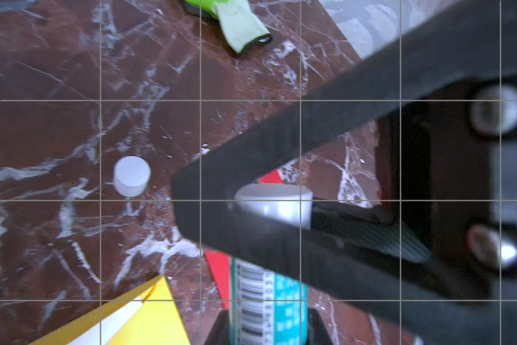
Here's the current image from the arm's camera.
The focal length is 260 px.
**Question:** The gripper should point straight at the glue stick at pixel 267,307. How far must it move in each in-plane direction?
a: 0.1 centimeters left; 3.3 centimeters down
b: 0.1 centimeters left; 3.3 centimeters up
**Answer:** b

